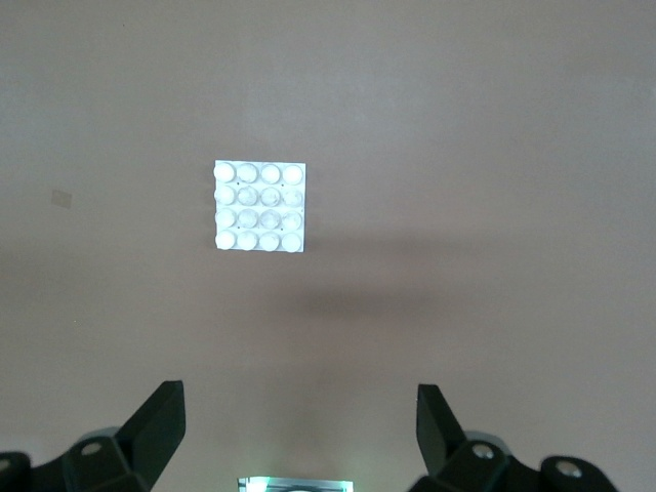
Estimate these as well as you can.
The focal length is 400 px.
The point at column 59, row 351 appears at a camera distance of 635 millimetres.
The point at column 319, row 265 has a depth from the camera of 589 millimetres.
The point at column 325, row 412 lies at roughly 639 millimetres from the camera.
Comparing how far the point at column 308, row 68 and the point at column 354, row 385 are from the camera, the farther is the point at column 354, row 385.
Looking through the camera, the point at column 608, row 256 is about 568 millimetres away.
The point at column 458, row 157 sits 548 millimetres from the camera.
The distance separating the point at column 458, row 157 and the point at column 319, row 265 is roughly 250 millimetres.
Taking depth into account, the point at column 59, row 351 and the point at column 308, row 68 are 586 millimetres apart.
